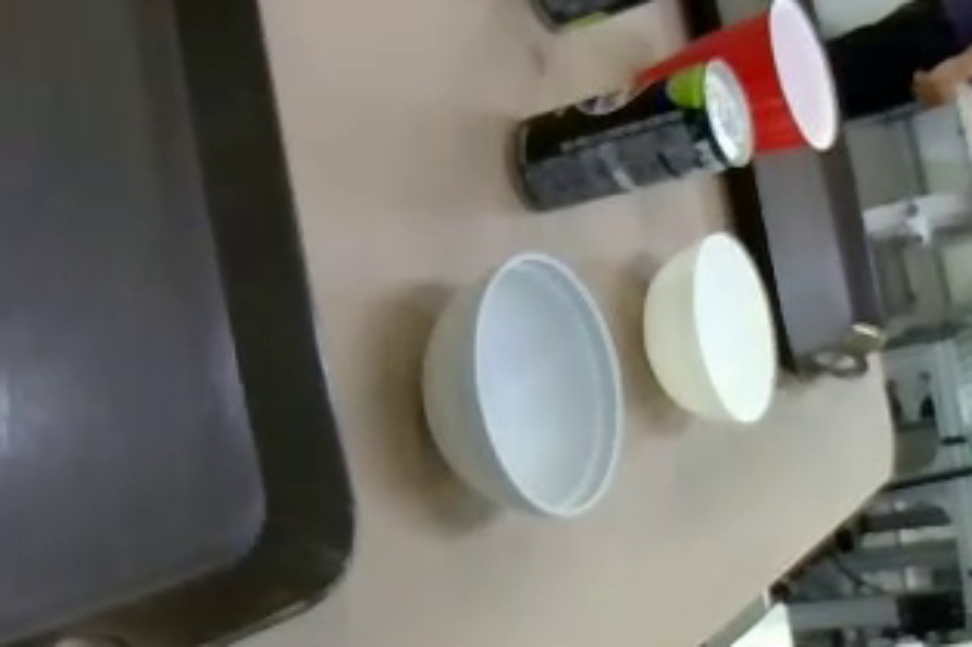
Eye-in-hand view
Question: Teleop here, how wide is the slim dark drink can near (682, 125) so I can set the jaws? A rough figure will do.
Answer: About 46 mm.

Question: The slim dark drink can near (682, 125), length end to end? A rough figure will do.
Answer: About 120 mm.

